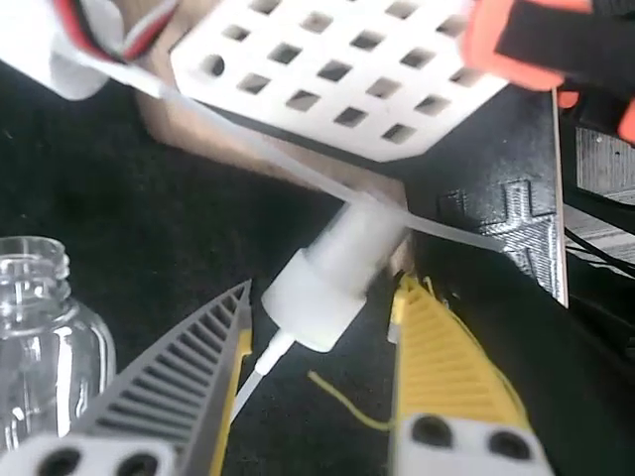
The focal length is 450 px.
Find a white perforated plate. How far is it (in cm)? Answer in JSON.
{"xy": [367, 78], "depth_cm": 10.2}
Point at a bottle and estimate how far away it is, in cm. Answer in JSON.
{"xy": [56, 344], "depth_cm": 12.2}
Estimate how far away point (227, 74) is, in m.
0.104
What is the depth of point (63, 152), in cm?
13.1
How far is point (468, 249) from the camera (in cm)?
13.1
